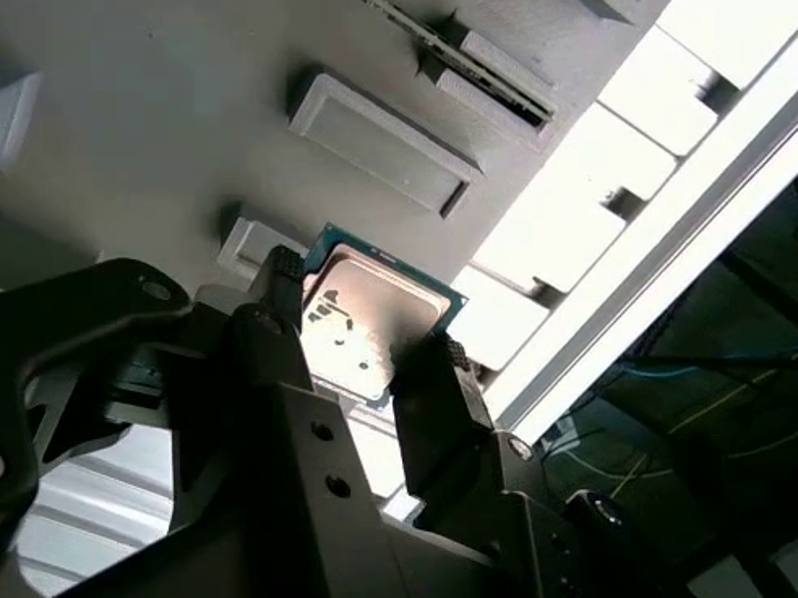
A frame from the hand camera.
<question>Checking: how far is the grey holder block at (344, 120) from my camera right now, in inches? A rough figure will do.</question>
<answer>7 inches.</answer>
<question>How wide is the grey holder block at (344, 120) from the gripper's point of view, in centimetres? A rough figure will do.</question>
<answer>2 centimetres.</answer>
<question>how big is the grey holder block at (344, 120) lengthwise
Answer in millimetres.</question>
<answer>55 millimetres.</answer>
